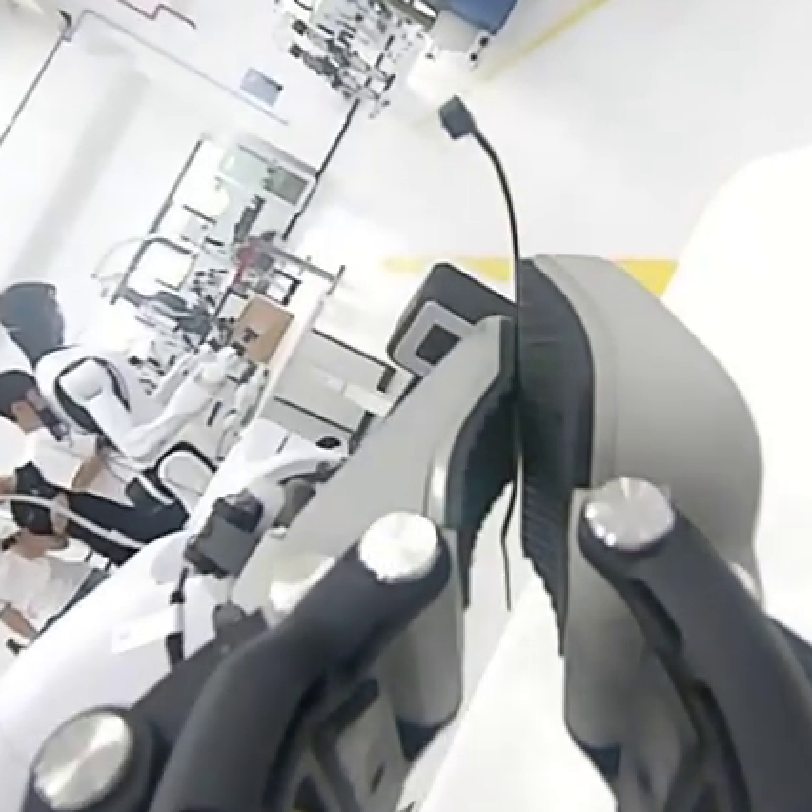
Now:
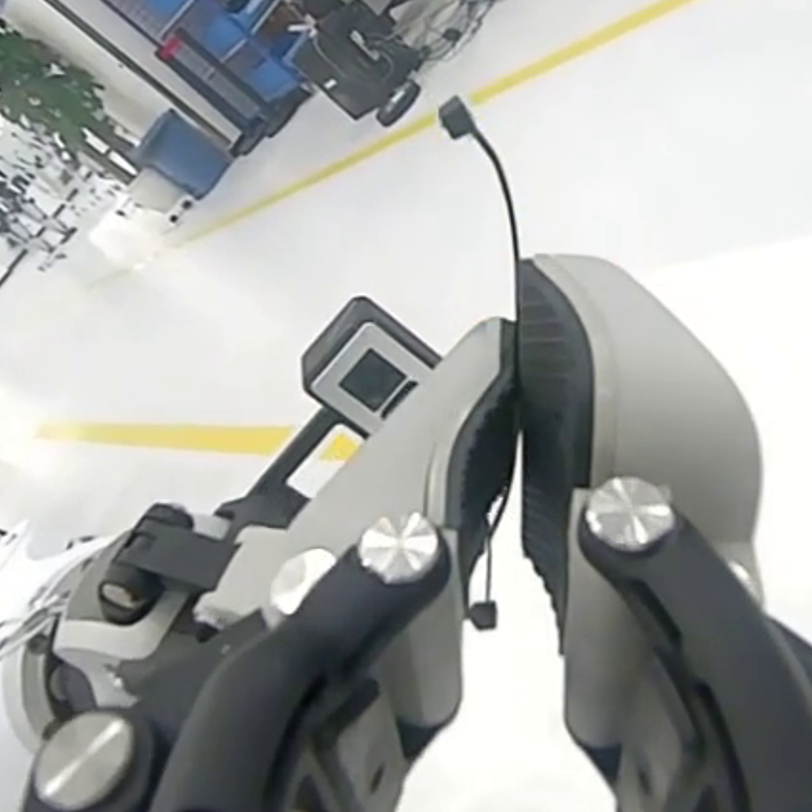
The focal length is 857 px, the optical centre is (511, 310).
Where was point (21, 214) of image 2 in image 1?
[349, 67]
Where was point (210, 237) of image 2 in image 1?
[509, 70]
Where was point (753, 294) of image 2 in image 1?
out of view
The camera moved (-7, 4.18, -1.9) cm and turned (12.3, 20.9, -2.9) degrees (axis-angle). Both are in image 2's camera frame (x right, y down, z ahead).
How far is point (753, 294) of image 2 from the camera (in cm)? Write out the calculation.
Match in image 1: out of view, so can't triangulate
Estimated depth ~ 48.7 cm
